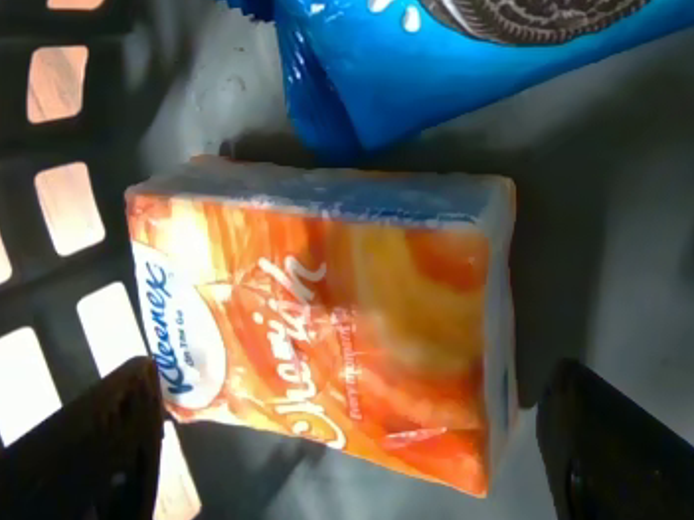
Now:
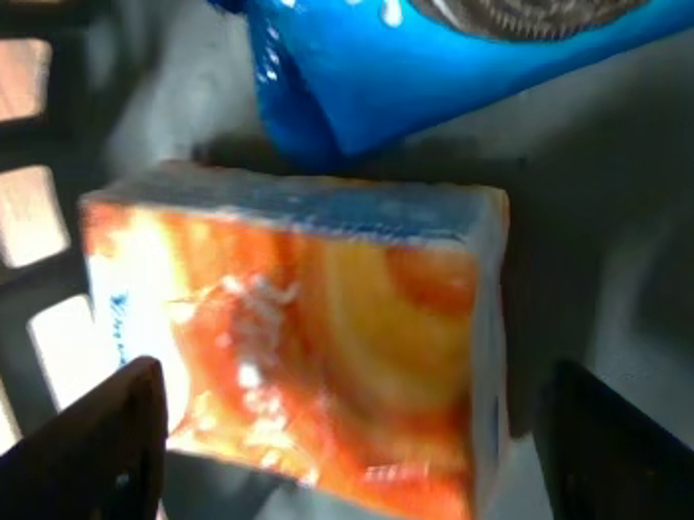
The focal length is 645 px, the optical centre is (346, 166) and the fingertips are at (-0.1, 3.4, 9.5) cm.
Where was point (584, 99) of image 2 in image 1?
[581, 96]
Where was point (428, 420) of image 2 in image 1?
[444, 386]
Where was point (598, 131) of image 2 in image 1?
[596, 124]
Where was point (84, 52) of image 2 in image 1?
[121, 57]
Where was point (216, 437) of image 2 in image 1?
[250, 408]
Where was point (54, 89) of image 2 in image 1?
[90, 92]
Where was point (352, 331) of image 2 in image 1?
[376, 306]
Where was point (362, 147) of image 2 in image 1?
[381, 141]
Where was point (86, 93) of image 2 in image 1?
[122, 96]
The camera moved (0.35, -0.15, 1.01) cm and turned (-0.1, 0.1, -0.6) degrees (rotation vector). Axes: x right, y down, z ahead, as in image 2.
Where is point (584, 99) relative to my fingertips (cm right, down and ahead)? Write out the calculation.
Match in image 1: (581, 96)
Lens distortion: small
Corrected for the turn = (581, 96) rotated by (0.1, -0.1, 0.6) degrees = (580, 97)
Disparity in x = 580 − 584 = -4 px, too small to triangulate
Estimated depth ≈ 10.1 cm
Right of the camera = (x − centre x) × depth / focal length = (584 − 346) × 10.1 / 645 = 3.7 cm
Down from the camera = (y − centre y) × depth / focal length = (99 − 166) × 10.1 / 645 = -1.0 cm
From the fingertips = (right, down, depth) − fingertips = (3.7, -1.0, 10.1) − (-0.1, 3.4, 9.5) = (3.8, -4.4, 0.6) cm
Between the fingers? no
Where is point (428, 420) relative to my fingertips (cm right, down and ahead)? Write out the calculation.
Match in image 1: (444, 386)
Lens distortion: small
Corrected for the turn = (444, 386) rotated by (0.1, -0.1, 0.6) degrees = (440, 386)
Disparity in y = 386 − 420 = -34 px
Pixels from centre = 386 − 166 = 220 px
Depth = (focal length × move down − pixels from centre × move ahead) / disparity = (645 × (-0.15) − 220 × 1.01) / (-34) = (-96.75 − 222.2) / (-34) = -318.95 / (-34) = 9.4 cm
Right of the camera = (x − centre x) × depth / focal length = (428 − 346) × 9.4 / 645 = 1.2 cm
Down from the camera = (y − centre y) × depth / focal length = (420 − 166) × 9.4 / 645 = 3.7 cm
From the fingertips = (right, down, depth) − fingertips = (1.2, 3.7, 9.4) − (-0.1, 3.4, 9.5) = (1.3, 0.3, -0.1) cm
Between the fingers? yes
